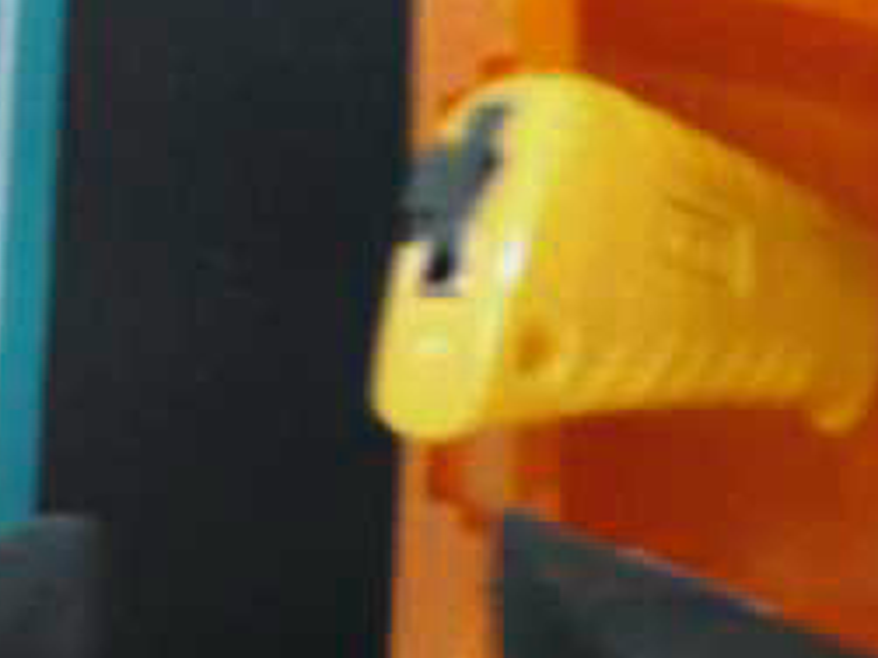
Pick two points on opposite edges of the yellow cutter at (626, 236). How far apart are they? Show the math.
True size: about 3.3 cm
Edge pixels: (622, 93), (633, 411)
Size in the image = sqrt((633 - 622)^2 + (411 - 93)^2) = 318 px
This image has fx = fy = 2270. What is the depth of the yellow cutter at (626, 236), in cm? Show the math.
Depth = focal length * true size / size in the image = 2270 * 3.3 / 318 = 23.6 cm
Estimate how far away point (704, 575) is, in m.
0.315
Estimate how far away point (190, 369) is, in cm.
40.3
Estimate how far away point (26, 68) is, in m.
0.381
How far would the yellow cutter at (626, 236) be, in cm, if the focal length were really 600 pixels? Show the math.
Depth = focal length * true size / size in the image = 600 * 3.3 / 318 = 6.2 cm
